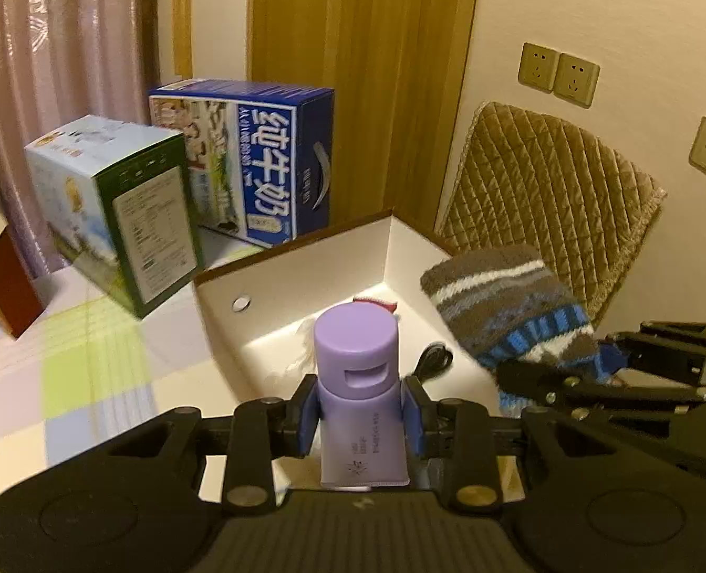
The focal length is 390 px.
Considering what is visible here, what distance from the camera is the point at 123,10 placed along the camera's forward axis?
0.838 m

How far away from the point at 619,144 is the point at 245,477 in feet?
2.505

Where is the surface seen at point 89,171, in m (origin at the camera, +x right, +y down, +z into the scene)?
(-0.266, -0.116, 0.319)

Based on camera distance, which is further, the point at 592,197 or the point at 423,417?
the point at 592,197

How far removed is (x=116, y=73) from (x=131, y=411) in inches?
45.63

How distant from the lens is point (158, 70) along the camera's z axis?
1030 millimetres

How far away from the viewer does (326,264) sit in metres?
0.435

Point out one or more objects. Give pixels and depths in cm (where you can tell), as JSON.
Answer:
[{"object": "checked tablecloth", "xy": [58, 376], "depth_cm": 36.1}, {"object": "red box", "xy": [0, 276]}, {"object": "sock", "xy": [510, 308]}, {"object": "green-and-white carton", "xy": [121, 208], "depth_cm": 35.8}, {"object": "blue milk carton case", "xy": [263, 161], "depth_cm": 47.3}, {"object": "open white box", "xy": [321, 266], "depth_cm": 43.2}]

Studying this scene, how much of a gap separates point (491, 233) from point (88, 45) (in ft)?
4.291

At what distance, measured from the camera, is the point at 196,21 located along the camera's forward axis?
0.643 meters

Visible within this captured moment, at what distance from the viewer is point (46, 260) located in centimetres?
111.0

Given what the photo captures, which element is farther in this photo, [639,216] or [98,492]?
[639,216]

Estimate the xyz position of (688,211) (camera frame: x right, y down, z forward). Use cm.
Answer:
(58.2, -13.3, 48.8)

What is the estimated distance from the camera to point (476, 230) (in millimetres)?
821

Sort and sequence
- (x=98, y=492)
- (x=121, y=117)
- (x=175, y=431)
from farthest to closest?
(x=121, y=117)
(x=175, y=431)
(x=98, y=492)

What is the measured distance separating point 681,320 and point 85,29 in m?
1.729

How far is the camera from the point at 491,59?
2.312 feet

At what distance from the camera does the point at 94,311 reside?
44.6cm
